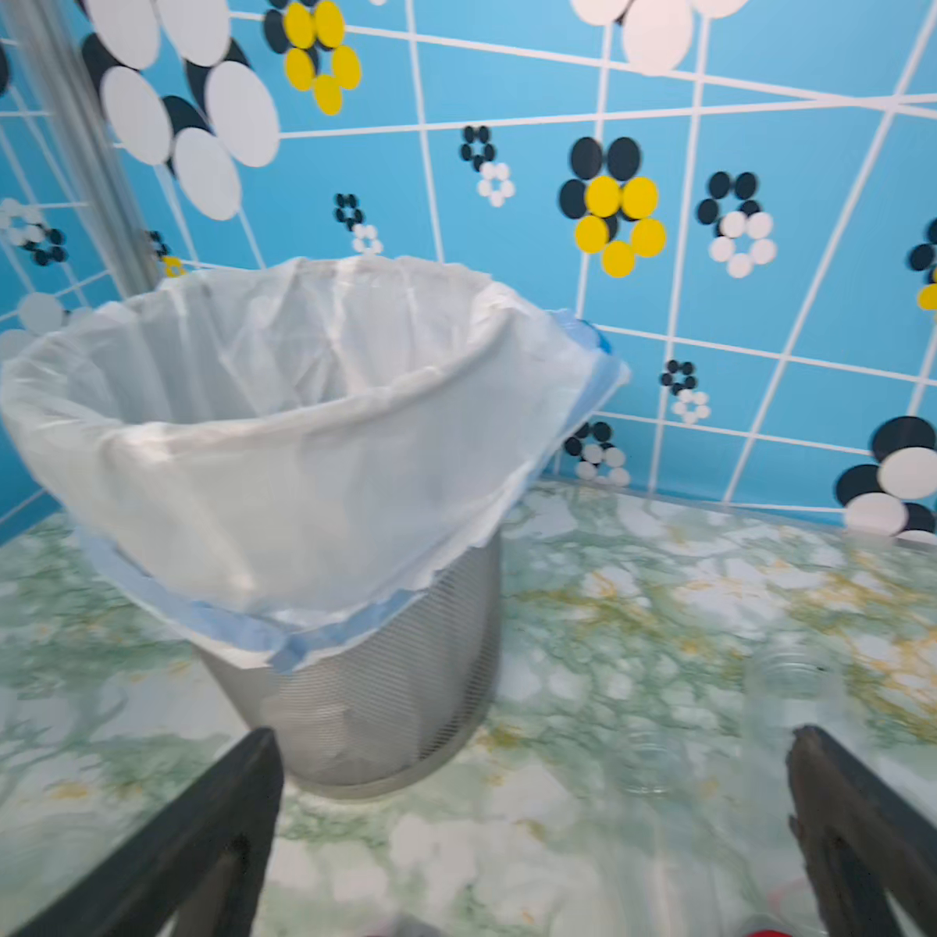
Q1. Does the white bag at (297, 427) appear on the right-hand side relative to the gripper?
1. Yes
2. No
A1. 2

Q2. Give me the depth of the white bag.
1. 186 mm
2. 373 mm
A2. 1

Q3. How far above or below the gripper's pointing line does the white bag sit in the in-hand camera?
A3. 14 mm up

